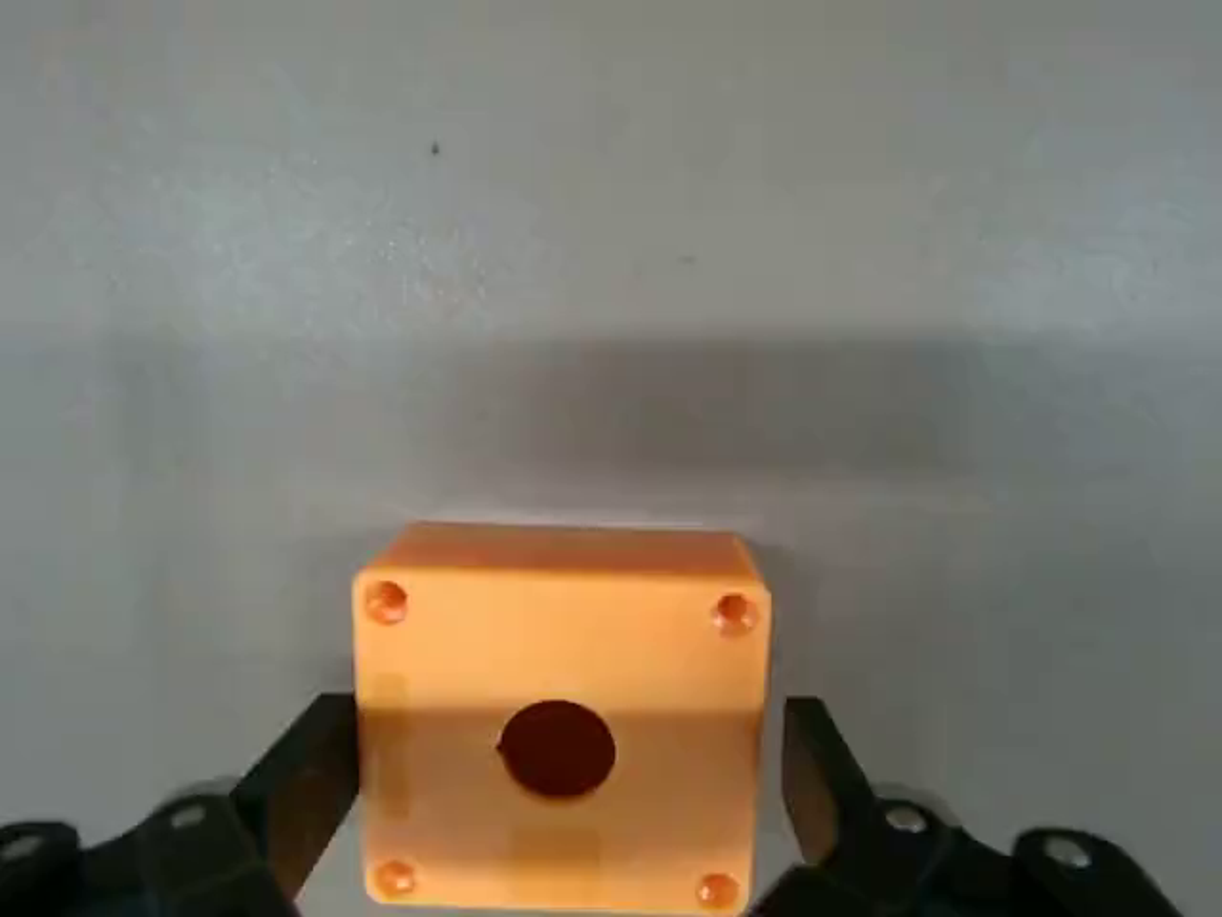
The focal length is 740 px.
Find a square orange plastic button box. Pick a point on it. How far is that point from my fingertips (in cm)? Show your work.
Where the fingertips would meet: pixel (575, 709), depth ≈ 15.6 cm
Square orange plastic button box: pixel (562, 682), depth ≈ 13.7 cm
Ahead = object depth - fingertip depth = 13.7 - 15.6 = -1.9 cm
Right of the fingertips ≈ -0.1 cm
Down from the fingertips ≈ -1.1 cm
Distance = √(ahead² + right² + down²) = √((-1.9)² + (-0.1)² + (-1.1)²) = 2.2 cm
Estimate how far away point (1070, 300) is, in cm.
15.5
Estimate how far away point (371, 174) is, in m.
0.151
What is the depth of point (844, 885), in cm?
8.0
